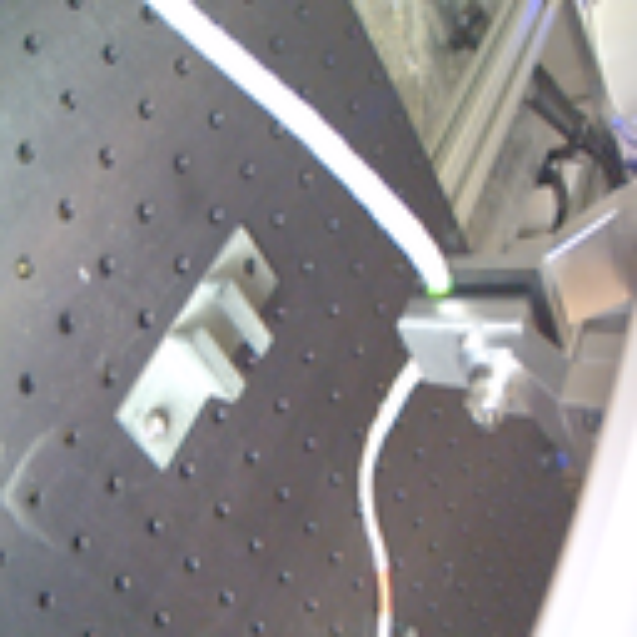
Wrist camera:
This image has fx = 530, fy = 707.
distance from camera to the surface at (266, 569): 0.259 m.
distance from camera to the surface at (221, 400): 0.243 m.
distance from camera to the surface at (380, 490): 0.307 m.
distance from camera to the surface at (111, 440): 0.212 m.
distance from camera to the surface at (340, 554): 0.289 m.
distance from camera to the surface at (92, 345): 0.207 m.
